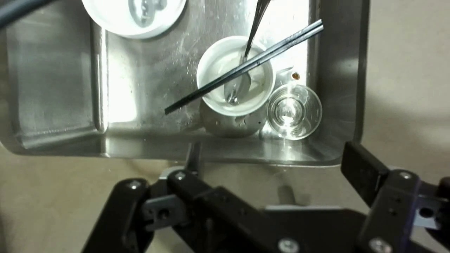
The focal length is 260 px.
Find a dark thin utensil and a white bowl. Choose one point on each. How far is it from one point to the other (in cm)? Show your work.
Dark thin utensil: pixel (314, 28), depth ≈ 33.8 cm
White bowl: pixel (225, 49), depth ≈ 37.5 cm
Difference in the image plane ≈ 11.8 cm
Depth difference = 37.5 - 33.8 = 3.7 cm
Straight-line distance = sqrt(difference in the image plane^2 + depth difference^2) = sqrt(11.8^2 + 3.7^2) = 12.4 cm
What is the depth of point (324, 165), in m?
0.250
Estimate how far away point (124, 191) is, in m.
0.102
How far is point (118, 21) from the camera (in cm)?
41.4
